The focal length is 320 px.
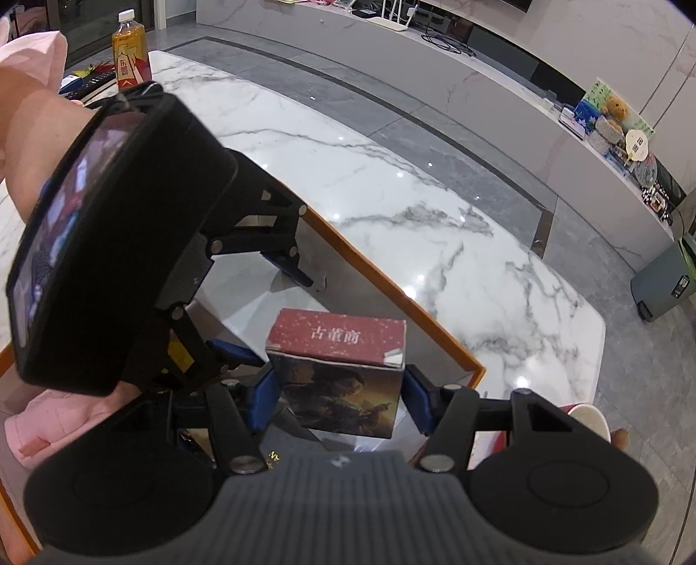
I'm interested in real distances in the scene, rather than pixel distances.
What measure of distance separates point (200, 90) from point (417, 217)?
0.463 metres

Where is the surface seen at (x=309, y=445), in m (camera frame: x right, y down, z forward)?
(-0.027, 0.103, 0.209)

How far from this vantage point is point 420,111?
1351 mm

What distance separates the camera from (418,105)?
138.5 cm

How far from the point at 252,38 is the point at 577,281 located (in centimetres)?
240.4

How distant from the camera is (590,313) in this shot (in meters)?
0.379

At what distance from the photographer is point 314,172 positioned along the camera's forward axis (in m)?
0.388

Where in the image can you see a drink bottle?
(128, 56)

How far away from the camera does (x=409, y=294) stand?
32.8 centimetres

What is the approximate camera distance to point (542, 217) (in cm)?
112.2

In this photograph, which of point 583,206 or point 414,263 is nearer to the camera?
point 414,263

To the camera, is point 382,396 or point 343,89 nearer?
point 382,396

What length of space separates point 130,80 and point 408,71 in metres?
1.376

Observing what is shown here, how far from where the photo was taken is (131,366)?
134mm

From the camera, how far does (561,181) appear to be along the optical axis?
1178mm

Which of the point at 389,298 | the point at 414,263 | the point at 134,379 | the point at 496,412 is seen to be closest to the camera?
the point at 496,412

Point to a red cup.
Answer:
(586, 419)

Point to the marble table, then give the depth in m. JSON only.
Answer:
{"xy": [392, 182], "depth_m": 0.408}

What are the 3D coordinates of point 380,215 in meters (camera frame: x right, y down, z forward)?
(0.039, -0.097, 0.373)

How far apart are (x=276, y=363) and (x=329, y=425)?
0.046 metres
